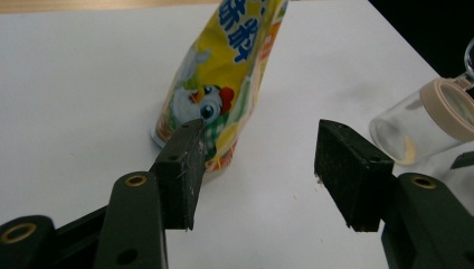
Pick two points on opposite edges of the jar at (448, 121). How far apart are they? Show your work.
Physical span ≈ 7.3 cm
Endpoints: (421, 87), (464, 141)
Span in pixels = √((464 - 421)² + (141 - 87)²) = 69 px
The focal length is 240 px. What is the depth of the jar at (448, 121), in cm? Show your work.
Depth = focal length · physical span / span in pixels = 240 · 7.3 / 69 = 25.4 cm
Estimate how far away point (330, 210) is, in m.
0.25
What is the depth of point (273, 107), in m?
0.29
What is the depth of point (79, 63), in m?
0.22
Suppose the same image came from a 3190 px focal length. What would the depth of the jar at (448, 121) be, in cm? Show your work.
Depth = focal length · physical span / span in pixels = 3190 · 7.3 / 69 = 337.5 cm
